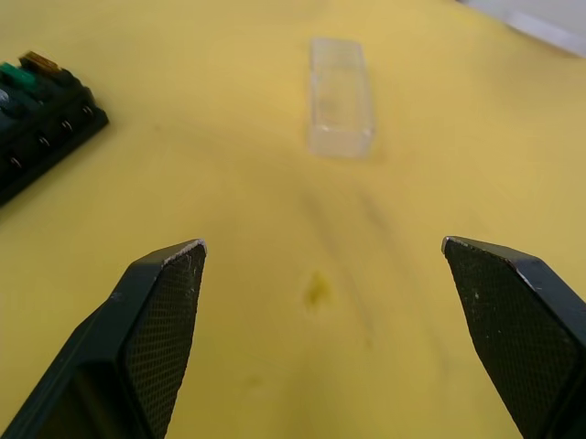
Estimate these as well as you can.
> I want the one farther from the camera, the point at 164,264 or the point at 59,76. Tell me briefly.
The point at 59,76 is further.
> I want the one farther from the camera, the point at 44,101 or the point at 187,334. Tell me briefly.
The point at 44,101 is further.
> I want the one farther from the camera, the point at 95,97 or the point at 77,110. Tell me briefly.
The point at 95,97 is further.
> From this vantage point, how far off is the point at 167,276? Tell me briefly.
It's about 2.9 inches away.
